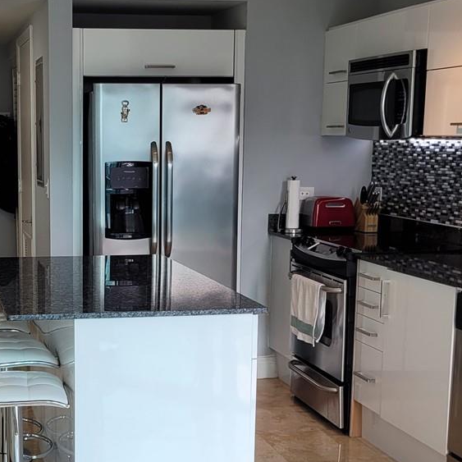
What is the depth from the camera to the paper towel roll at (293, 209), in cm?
563.3
